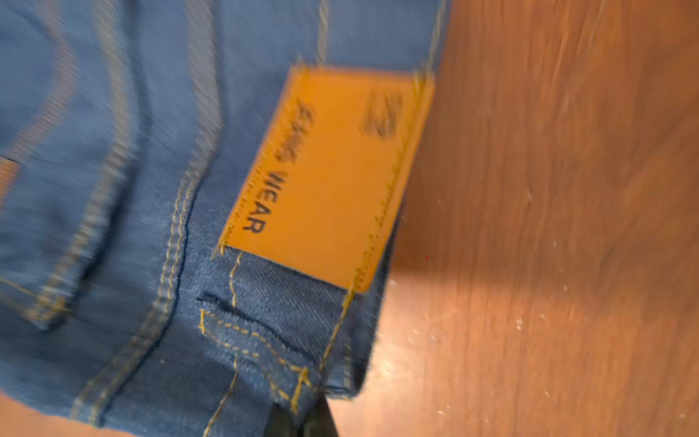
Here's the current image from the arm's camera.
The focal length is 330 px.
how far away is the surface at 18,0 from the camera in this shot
Somewhere near 5.7 inches.

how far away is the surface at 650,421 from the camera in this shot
Somewhere near 6.0 inches.

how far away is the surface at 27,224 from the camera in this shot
Somewhere near 6.1 inches.

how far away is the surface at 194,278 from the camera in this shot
Somewhere near 5.8 inches.

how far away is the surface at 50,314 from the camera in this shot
Somewhere near 6.1 inches.

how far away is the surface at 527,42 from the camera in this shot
Somewhere near 5.5 inches.

